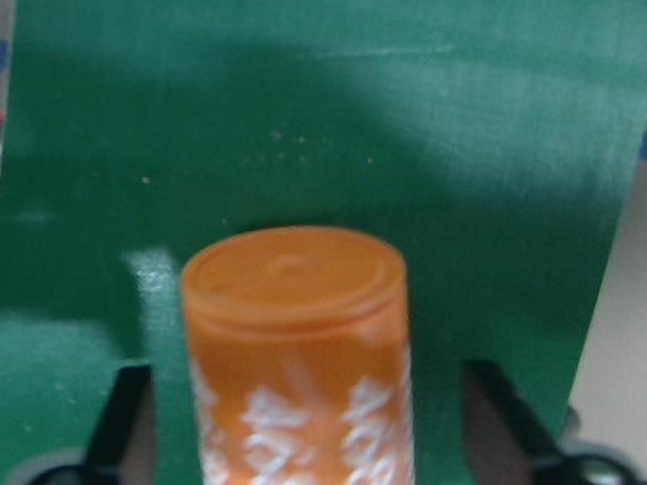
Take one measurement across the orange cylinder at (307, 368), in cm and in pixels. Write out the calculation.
Physical span ≈ 4.5 cm
Edge pixels: (191, 372), (408, 365)
Span in pixels = √((408 - 191)² + (372 - 365)²) = 217 px
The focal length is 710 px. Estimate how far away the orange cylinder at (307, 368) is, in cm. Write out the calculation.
Depth = focal length × physical span / span in pixels = 710 × 4.5 / 217 = 14.7 cm
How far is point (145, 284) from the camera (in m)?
0.17
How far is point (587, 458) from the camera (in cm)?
11.1
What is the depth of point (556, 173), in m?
0.17
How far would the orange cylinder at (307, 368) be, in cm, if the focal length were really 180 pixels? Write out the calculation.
Depth = focal length × physical span / span in pixels = 180 × 4.5 / 217 = 3.7 cm
